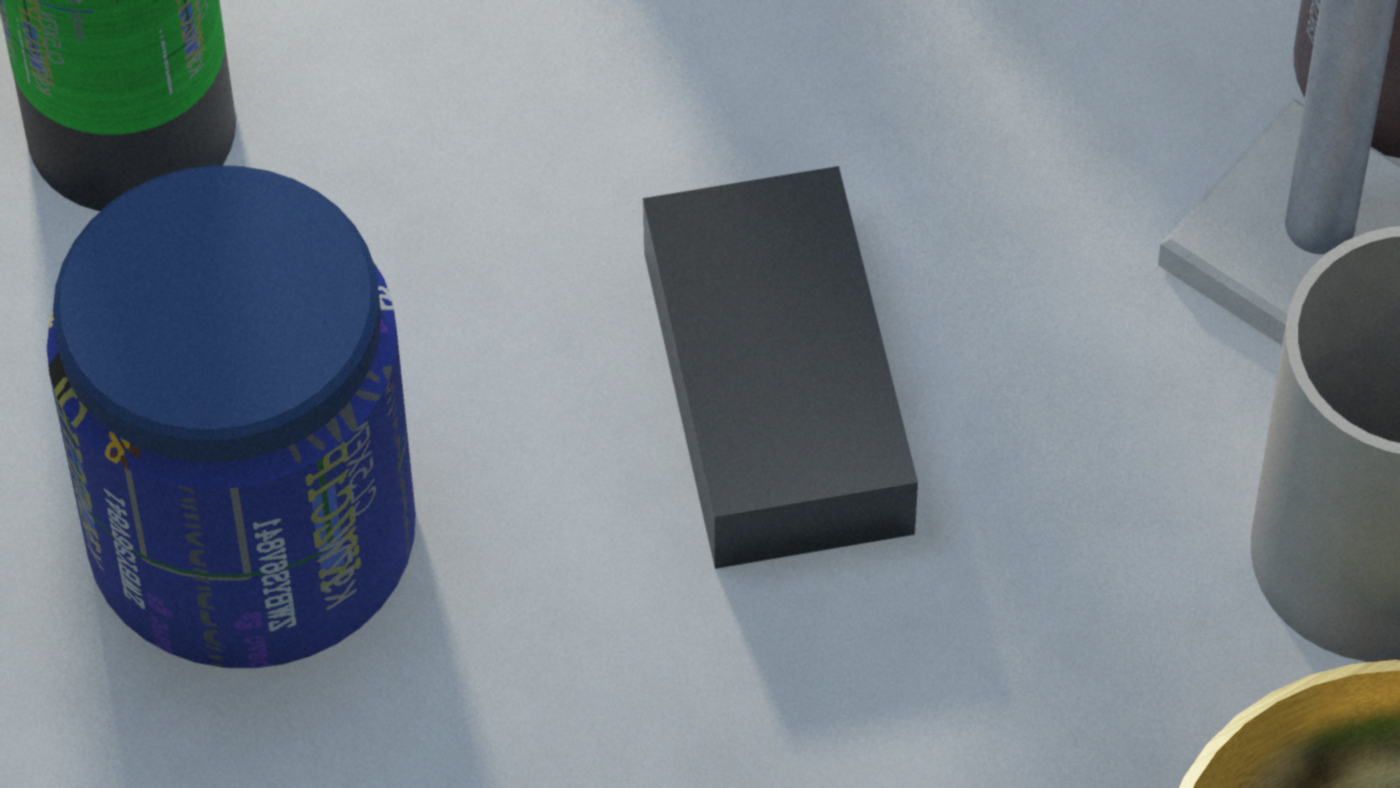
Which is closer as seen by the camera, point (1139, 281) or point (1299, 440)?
point (1299, 440)

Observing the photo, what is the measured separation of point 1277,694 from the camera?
1369 millimetres

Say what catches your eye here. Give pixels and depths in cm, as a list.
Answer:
- block (779, 367): 142.8 cm

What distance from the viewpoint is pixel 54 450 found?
144.8cm

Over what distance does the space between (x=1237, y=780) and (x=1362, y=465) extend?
95mm

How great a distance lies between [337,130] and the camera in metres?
1.503

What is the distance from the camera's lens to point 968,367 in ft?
4.791

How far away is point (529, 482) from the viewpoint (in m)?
1.442

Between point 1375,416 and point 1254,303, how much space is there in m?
0.050

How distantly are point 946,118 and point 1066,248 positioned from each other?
5.5 cm

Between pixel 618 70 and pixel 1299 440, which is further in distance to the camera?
pixel 618 70

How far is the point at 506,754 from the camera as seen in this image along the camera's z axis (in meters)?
1.398

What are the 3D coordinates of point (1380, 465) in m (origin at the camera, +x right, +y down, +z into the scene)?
(0.171, 0.018, 1.327)

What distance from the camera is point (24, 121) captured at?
1.480 m

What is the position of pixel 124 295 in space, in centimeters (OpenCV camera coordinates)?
(-14.5, -2.5, 133.1)

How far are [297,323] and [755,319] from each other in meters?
0.160

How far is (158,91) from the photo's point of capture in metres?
1.443
